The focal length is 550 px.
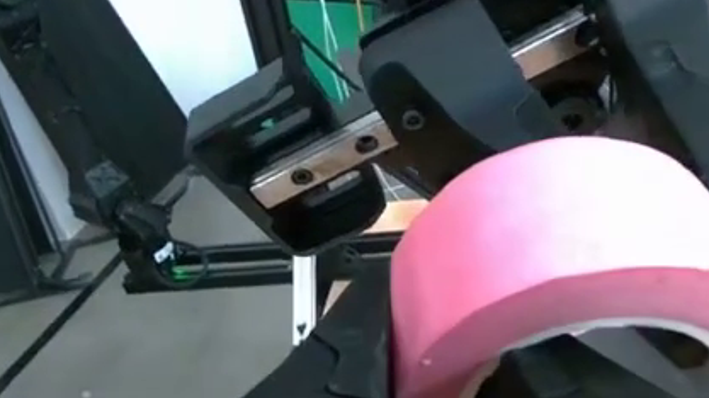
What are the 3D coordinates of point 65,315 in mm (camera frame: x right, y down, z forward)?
(-1221, 492, 2368)

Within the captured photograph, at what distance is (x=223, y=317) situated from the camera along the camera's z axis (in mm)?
2169

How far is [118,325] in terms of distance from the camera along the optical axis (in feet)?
7.44

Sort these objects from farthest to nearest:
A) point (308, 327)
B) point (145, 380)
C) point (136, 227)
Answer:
1. point (145, 380)
2. point (136, 227)
3. point (308, 327)

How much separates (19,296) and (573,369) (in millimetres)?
3035

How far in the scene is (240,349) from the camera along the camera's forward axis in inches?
77.66

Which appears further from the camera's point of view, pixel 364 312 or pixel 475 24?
pixel 475 24

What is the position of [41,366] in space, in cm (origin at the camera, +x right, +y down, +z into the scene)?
(-119.1, 63.8, 213.7)

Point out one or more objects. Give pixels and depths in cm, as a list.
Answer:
- tape (587,259): 6.8 cm

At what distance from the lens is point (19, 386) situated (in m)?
2.05

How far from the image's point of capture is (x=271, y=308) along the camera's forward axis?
214.6 cm

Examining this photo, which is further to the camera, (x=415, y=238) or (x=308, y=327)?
(x=308, y=327)

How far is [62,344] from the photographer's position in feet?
7.31

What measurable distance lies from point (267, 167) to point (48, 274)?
303.7 centimetres

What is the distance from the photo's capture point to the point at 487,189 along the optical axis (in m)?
0.09

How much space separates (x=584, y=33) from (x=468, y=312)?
8.7 cm

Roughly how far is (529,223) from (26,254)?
3.04 m

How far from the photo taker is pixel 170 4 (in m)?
2.59
